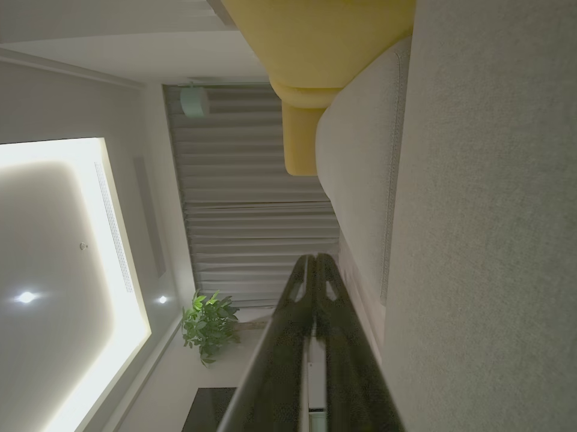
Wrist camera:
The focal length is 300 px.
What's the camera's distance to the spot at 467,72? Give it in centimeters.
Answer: Approximately 21.0 centimeters.
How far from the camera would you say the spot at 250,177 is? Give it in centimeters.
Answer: Approximately 378.8 centimeters.
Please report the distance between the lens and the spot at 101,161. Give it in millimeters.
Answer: Approximately 2858 millimeters.
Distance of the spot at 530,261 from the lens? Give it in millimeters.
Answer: Approximately 143 millimeters.
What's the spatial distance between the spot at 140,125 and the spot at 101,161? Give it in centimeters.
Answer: Approximately 91.1 centimeters.
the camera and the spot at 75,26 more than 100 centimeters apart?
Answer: Yes.
